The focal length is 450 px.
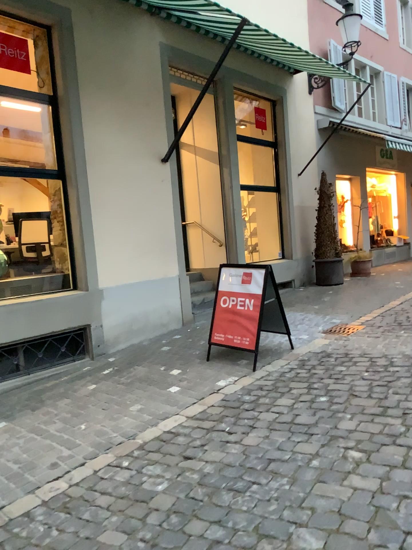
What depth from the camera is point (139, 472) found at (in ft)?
9.09

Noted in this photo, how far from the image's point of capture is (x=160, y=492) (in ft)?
8.27

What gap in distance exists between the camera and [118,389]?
13.9 ft

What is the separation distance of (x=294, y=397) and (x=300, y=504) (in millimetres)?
1425

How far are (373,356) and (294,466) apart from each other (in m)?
2.07

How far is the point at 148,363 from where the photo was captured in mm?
4855

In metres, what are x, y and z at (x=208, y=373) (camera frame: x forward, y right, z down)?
(4.45, 0.03, 1.02)

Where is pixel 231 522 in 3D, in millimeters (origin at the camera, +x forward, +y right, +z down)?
(2152, 126, 1197)

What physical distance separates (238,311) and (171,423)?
1565 millimetres

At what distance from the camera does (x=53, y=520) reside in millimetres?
2422

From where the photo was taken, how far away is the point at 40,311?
482cm

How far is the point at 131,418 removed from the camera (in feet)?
11.8

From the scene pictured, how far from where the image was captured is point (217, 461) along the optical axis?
9.04ft

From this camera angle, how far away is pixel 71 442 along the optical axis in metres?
3.29

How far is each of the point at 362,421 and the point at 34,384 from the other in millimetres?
3113

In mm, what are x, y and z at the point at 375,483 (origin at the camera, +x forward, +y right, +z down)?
(2275, 854, 1072)
